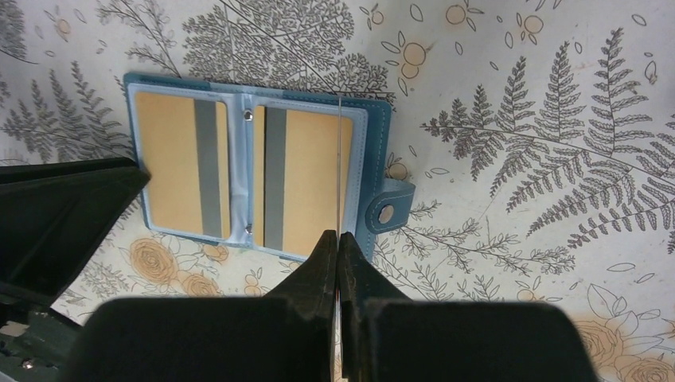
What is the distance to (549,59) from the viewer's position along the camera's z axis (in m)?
0.154

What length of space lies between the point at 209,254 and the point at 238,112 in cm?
10.7

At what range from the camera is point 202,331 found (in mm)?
31

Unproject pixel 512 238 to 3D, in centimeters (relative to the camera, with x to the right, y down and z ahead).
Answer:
(9.4, 2.4, 18.8)

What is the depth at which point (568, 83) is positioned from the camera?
15.6cm

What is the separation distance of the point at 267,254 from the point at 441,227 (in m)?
0.113

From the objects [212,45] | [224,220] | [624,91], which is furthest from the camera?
[224,220]

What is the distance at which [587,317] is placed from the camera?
0.195 meters

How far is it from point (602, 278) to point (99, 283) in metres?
0.350

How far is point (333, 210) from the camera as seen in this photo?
191mm

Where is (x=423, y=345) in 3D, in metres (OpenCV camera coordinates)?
(0.007, 0.013, 0.031)

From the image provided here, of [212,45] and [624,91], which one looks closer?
[624,91]

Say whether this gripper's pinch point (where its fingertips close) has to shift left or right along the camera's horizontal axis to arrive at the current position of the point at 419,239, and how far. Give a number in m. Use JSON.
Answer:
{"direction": "right", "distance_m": 0.047}

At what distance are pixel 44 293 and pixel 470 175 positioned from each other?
229mm

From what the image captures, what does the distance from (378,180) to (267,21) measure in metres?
0.099

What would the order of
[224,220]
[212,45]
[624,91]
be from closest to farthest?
[624,91] → [212,45] → [224,220]

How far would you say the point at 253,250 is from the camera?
22.9 cm

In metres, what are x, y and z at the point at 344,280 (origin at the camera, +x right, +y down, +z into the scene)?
(0.001, 0.022, 0.089)

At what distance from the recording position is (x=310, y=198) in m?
0.191

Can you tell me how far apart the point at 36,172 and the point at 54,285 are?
62 mm

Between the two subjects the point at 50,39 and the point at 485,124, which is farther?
the point at 50,39

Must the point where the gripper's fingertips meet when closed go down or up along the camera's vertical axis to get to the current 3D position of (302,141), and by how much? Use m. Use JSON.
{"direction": "up", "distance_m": 0.046}

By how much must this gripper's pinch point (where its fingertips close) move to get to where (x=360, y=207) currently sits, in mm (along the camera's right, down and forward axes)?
(11, -12, 39)

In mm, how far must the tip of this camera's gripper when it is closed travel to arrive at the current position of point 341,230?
45

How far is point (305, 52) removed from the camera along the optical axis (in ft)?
0.576

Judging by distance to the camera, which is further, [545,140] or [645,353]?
[645,353]

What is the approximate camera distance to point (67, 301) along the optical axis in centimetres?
29.2
